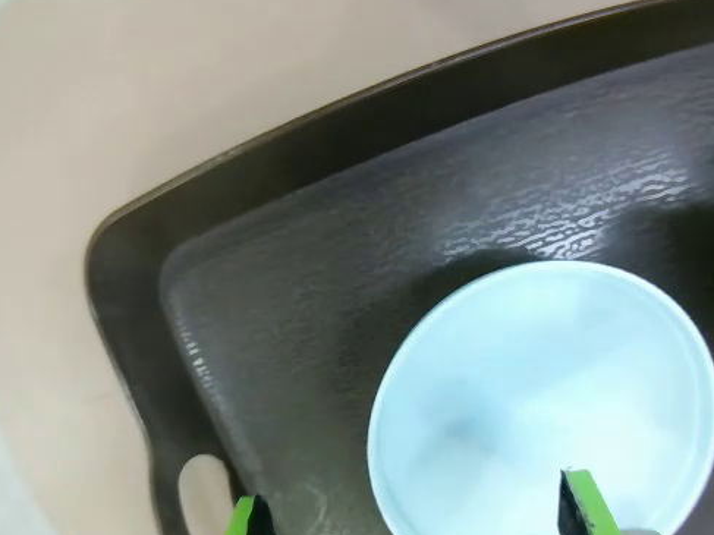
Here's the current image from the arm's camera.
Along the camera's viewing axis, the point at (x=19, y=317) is 205 millimeters out.
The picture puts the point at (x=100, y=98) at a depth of 198 millimeters.
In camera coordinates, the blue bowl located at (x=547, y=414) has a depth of 183 millimeters.
